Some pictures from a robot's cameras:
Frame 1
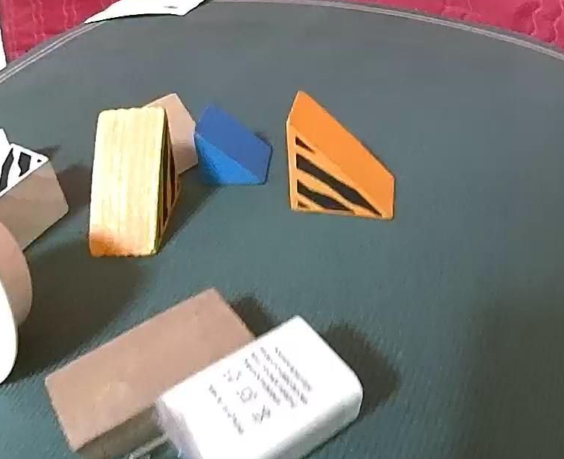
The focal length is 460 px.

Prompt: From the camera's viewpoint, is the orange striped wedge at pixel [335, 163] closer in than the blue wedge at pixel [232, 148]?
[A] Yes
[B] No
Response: A

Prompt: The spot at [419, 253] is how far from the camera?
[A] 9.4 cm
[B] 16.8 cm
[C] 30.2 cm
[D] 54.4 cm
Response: B

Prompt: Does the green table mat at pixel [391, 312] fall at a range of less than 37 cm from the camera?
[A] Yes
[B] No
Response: A

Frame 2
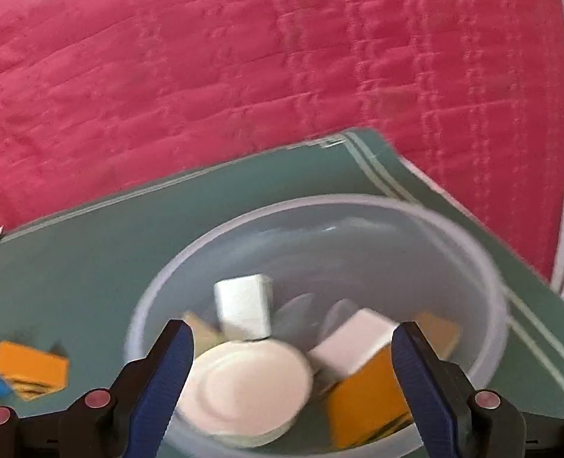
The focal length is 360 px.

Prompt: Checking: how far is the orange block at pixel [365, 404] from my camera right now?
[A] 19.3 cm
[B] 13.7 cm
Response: B

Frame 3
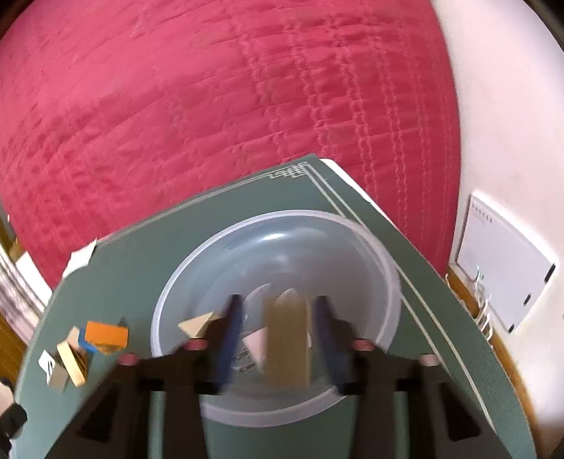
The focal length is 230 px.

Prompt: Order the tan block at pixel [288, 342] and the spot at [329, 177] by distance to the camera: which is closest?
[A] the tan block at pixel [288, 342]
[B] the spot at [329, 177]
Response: A

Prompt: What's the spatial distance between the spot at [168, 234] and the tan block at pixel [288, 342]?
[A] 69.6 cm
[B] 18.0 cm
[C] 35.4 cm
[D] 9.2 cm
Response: C

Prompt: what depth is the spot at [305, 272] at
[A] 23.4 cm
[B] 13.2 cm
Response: A

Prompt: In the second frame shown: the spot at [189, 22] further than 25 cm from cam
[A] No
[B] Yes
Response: B

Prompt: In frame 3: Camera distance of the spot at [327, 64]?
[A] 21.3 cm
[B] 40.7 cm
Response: B

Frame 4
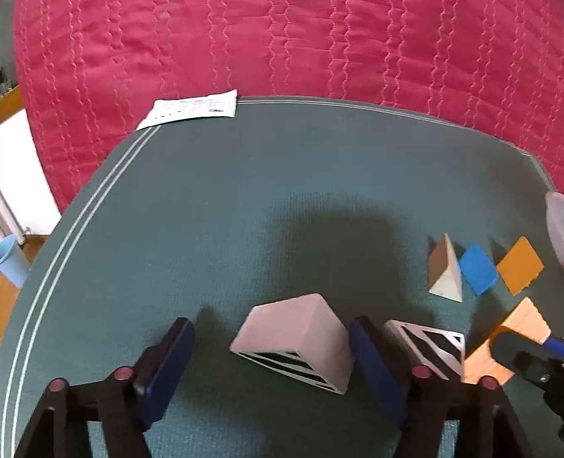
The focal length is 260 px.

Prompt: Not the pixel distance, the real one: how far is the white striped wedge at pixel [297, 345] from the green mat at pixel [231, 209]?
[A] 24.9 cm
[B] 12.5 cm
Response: B

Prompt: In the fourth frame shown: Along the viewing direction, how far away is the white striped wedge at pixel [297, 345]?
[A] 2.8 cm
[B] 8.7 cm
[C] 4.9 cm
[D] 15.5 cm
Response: B

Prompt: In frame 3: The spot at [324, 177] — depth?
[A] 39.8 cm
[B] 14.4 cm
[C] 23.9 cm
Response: A

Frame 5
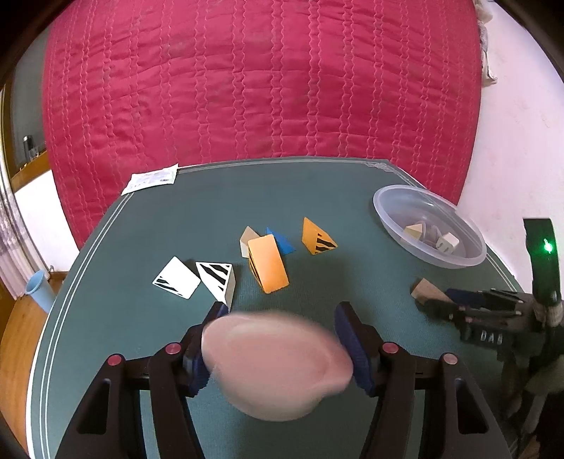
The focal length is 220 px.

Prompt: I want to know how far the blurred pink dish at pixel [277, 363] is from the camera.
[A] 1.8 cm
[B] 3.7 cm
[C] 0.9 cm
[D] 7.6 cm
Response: D

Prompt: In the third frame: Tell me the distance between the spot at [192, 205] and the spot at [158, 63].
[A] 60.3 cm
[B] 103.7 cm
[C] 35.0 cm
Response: C

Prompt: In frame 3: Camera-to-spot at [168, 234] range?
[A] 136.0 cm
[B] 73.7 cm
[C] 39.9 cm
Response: C

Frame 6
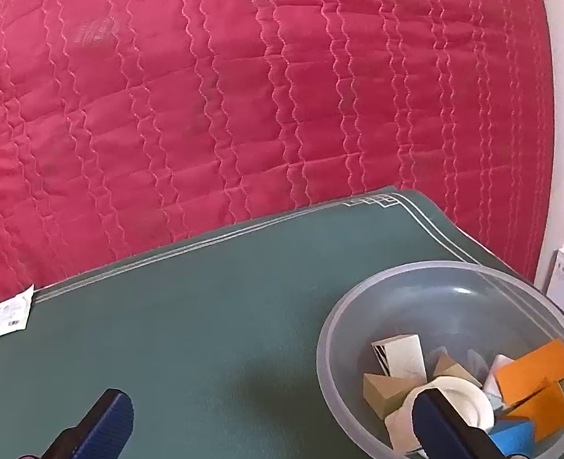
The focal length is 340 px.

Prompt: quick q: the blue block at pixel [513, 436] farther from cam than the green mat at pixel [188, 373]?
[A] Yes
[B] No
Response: B

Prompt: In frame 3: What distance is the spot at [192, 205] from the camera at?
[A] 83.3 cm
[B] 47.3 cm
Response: B

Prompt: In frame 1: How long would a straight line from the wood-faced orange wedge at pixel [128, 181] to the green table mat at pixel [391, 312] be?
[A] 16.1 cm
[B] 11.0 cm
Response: B

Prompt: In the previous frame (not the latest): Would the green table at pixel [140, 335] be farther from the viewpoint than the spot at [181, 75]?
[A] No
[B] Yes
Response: A

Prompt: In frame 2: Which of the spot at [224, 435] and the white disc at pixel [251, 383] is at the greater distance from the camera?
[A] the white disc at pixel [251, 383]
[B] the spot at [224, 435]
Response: A

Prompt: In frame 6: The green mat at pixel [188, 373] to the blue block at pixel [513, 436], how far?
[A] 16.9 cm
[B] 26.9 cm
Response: B

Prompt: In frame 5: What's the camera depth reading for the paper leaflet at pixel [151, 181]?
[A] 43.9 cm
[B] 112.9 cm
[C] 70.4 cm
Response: A

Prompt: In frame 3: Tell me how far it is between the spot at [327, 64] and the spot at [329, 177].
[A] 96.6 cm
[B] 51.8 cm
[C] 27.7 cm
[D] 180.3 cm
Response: C

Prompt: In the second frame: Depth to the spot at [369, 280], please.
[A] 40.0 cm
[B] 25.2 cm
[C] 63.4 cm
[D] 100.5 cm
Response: B

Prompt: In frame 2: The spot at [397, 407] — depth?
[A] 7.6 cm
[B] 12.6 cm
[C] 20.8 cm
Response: B

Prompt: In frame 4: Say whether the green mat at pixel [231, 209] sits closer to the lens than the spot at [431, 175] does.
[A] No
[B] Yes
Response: B

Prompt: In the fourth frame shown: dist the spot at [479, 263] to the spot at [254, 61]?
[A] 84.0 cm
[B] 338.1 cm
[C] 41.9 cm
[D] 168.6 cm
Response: C

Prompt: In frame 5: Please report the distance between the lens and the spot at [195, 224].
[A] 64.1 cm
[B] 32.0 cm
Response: B

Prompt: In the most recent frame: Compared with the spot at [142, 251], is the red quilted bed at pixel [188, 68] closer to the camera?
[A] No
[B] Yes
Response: B

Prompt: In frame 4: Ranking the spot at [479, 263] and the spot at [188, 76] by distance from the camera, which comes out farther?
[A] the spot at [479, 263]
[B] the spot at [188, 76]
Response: B

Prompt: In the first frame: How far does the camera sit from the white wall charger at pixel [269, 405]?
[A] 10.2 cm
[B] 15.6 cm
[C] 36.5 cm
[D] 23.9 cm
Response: A

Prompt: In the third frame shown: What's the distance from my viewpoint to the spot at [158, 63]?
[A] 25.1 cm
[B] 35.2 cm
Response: B

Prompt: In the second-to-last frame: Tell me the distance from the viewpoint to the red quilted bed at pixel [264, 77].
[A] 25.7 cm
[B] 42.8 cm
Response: B

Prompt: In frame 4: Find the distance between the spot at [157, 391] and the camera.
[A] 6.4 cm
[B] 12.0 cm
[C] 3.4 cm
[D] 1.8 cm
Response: A

